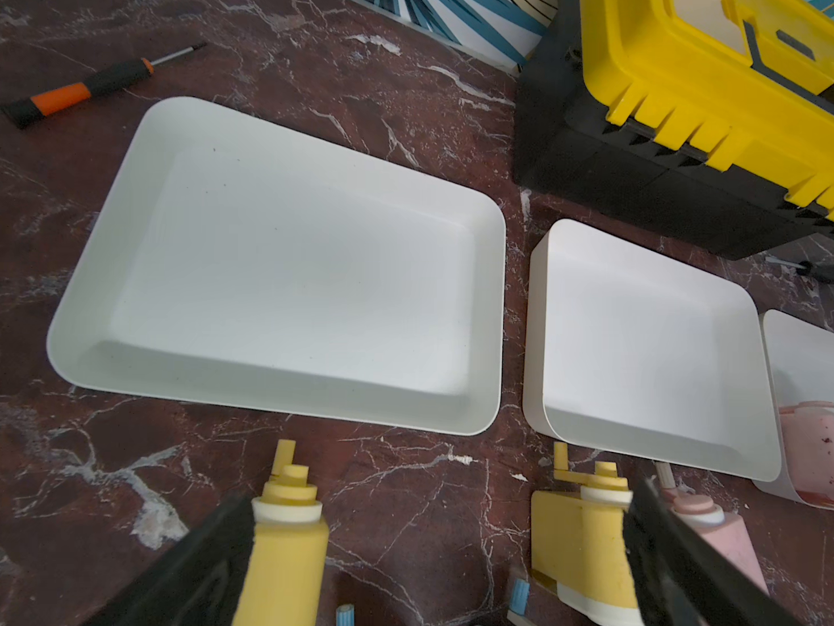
Q: Tell me whether the jaws would still fall short of the toolbox at pixel [708, 113] once pushed 22 inches along their axis. Answer yes or no.
A: no
Q: Shift the hand to face the toolbox at pixel [708, 113]: how much over and up or down, in inches? Use a full sentence.
A: Getting the TCP in line with the toolbox at pixel [708, 113] takes 7.8 inches right and 2.8 inches up.
Q: How far would the fingers have to move in a straight line to touch the screwdriver at pixel [125, 73], in inches? Use a full sentence.
A: Measured at the fingertips, my distance to the screwdriver at pixel [125, 73] is 14.2 inches.
